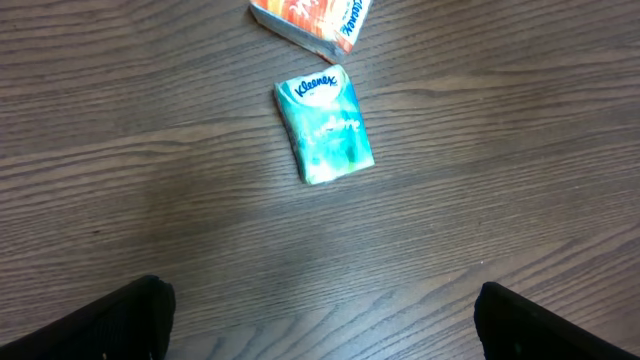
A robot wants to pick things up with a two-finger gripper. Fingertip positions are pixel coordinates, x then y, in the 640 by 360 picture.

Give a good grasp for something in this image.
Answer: [[275, 142], [367, 114]]

